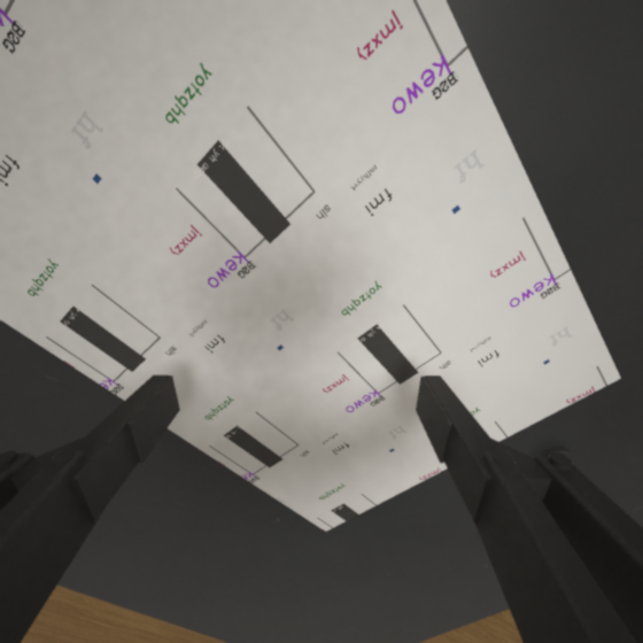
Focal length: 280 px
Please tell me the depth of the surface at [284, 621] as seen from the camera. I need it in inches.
10.9 inches.
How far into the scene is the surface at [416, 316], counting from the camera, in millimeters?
135 millimeters.
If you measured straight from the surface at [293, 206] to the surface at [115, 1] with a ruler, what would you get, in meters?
0.077 meters.
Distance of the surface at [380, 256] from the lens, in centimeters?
12.2 centimeters.
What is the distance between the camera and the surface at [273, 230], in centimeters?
11.6 centimeters.
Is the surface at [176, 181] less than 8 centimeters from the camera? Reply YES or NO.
NO.
